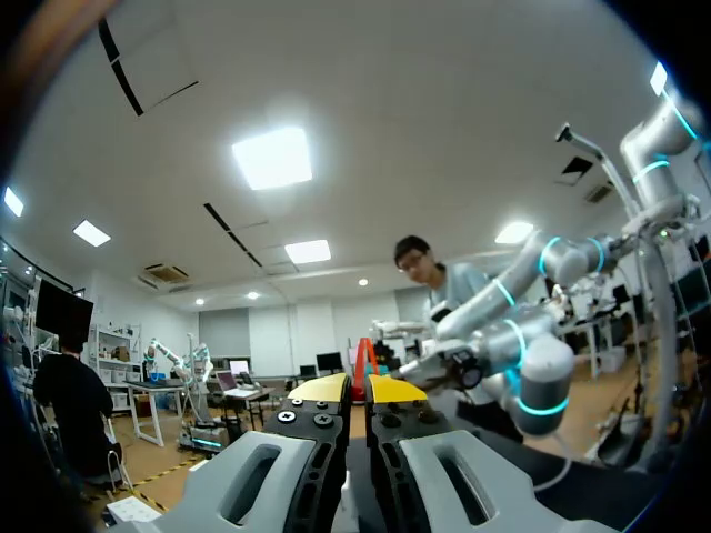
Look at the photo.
**Question:** Find the distance between the point at (x=161, y=312) and the camera. Use m. Round it.
**Answer:** 3.9 meters

**Question:** Give me the range from the camera to the point at (x=239, y=224). Use m. Round it.
**Answer:** 2.5 meters

**Question:** is the point at (x=282, y=325) further away than 4 meters from cam
**Answer:** yes

